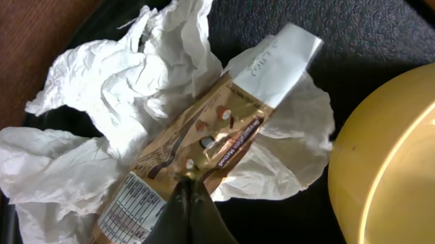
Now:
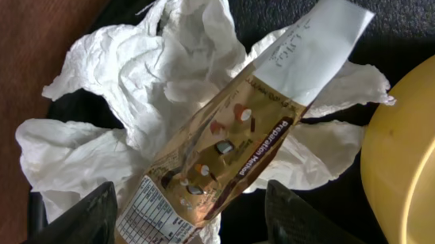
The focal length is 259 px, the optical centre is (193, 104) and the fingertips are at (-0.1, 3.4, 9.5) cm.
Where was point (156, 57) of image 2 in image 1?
[138, 73]
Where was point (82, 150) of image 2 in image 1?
[62, 160]
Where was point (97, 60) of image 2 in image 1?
[80, 77]
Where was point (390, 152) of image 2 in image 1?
[353, 166]
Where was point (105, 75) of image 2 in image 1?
[87, 90]
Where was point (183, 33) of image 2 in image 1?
[164, 49]
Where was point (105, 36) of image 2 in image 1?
[87, 52]
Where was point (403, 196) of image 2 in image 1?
[362, 205]
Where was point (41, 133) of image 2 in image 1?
[19, 141]
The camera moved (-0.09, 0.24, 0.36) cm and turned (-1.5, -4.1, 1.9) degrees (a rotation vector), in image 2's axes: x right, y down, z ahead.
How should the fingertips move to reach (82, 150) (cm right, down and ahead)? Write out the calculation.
Same point in image 1: (62, 160)
Lens distortion: small
Without the rotation = (62, 160) rotated by (1.5, 4.1, -1.9) degrees = (87, 155)
Disparity in x = 87 - 82 = 5 px, too small to triangulate
Estimated depth ≈ 10.0 cm
Right of the camera = (x - centre x) × depth / focal length = (82 - 193) × 10.0 / 259 = -4.3 cm
Down from the camera = (y - centre y) × depth / focal length = (150 - 104) × 10.0 / 259 = 1.8 cm
Offset = (right, down, depth) - fingertips = (-4.3, 1.8, 10.0) - (-0.1, 3.4, 9.5) = (-4.2, -1.6, 0.5) cm
Between the fingers? maybe
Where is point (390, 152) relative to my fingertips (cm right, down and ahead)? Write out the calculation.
Same point in image 1: (353, 166)
Lens distortion: small
Without the rotation = (353, 166) rotated by (1.5, 4.1, -1.9) degrees = (381, 156)
Disparity in x = 381 - 390 = -9 px, too small to triangulate
Estimated depth ≈ 8.8 cm
Right of the camera = (x - centre x) × depth / focal length = (390 - 193) × 8.8 / 259 = 6.7 cm
Down from the camera = (y - centre y) × depth / focal length = (152 - 104) × 8.8 / 259 = 1.6 cm
Offset = (right, down, depth) - fingertips = (6.7, 1.6, 8.8) - (-0.1, 3.4, 9.5) = (6.8, -1.8, -0.7) cm
Between the fingers? no
